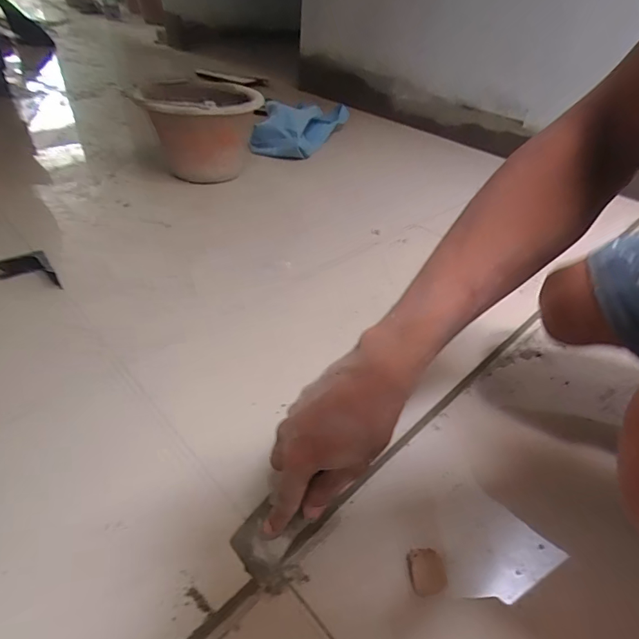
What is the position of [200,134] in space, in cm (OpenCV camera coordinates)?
(-28.3, -44.1, 99.4)

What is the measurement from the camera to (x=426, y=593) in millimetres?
359

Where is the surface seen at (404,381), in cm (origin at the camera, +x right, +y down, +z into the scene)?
(6.0, 4.4, 29.5)

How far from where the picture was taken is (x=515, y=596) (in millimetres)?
360

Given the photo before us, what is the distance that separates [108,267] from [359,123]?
899mm

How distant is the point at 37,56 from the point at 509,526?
2665 millimetres

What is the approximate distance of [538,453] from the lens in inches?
18.37

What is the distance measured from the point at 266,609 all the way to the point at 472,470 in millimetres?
248

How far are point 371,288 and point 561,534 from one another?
16.16 inches

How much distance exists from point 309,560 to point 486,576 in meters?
0.158

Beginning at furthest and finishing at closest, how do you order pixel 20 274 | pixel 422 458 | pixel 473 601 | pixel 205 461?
1. pixel 20 274
2. pixel 422 458
3. pixel 205 461
4. pixel 473 601

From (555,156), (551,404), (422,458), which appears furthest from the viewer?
(551,404)

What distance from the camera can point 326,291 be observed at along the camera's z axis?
0.674 m

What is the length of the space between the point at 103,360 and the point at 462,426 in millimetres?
442

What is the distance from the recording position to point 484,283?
0.304 m

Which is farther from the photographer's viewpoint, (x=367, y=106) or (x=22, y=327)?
(x=367, y=106)

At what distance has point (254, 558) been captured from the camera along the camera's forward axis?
0.349 metres

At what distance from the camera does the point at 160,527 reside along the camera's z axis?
1.210ft

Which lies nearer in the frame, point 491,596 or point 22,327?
point 491,596

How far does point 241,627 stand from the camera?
33.3cm

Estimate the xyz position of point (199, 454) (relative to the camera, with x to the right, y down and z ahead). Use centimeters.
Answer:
(-12.3, 13.8, 42.6)

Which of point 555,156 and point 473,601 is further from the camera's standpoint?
point 473,601

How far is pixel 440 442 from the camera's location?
47.7 cm
